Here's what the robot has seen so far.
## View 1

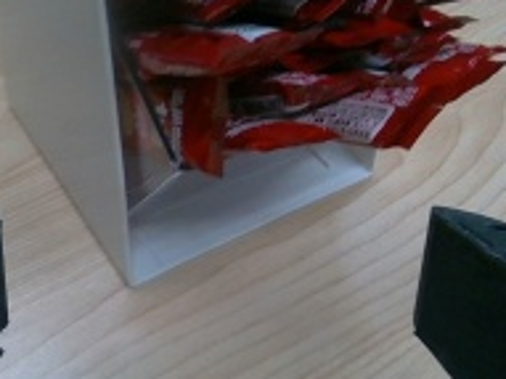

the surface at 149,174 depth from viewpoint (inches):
7.5
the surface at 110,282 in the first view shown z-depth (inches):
8.7
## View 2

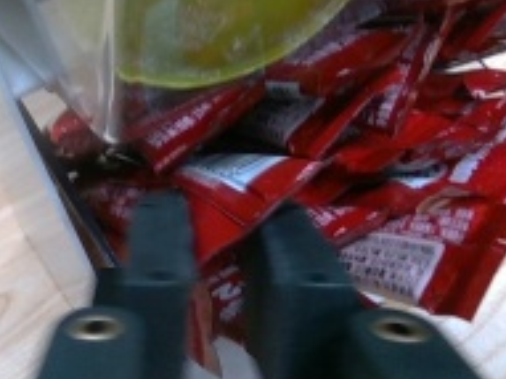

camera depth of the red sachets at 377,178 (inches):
5.6
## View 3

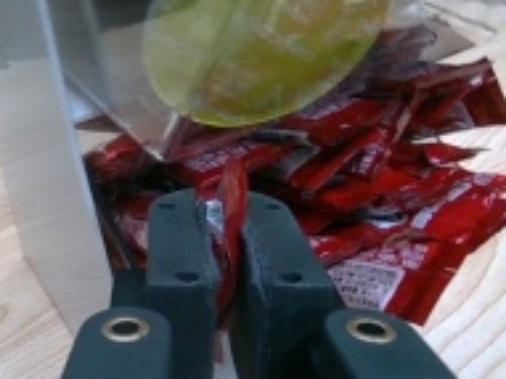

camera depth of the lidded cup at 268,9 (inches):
4.1
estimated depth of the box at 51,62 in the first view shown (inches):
8.0
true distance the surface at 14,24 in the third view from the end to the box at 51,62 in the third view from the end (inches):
1.4
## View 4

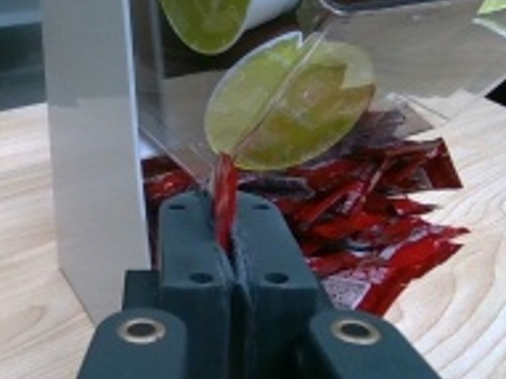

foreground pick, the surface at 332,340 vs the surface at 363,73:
surface at 332,340
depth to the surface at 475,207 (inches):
17.9
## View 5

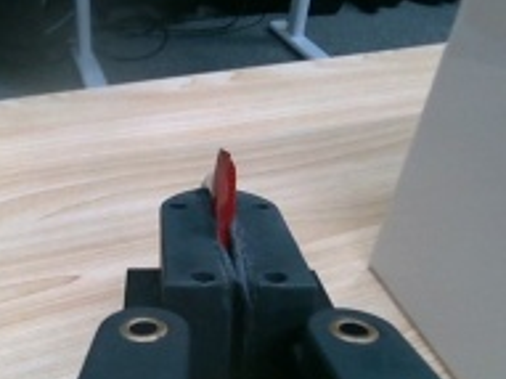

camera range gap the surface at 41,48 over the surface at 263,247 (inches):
54.6
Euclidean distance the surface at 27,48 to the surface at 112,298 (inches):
55.3
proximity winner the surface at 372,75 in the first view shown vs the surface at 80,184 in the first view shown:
surface at 372,75 in the first view shown
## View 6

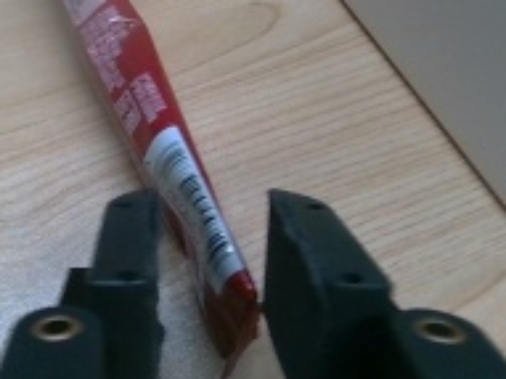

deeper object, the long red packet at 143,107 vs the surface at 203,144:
surface at 203,144
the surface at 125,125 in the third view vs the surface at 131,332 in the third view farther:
surface at 125,125 in the third view
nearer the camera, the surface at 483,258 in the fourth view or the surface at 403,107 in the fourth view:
surface at 403,107 in the fourth view
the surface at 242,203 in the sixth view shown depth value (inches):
5.3
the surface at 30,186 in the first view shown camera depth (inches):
9.7
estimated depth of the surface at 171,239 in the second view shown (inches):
3.4
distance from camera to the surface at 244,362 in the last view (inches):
4.5
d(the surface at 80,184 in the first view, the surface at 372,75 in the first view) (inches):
4.6
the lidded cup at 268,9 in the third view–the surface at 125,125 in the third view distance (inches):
1.9
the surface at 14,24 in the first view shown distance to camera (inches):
8.8
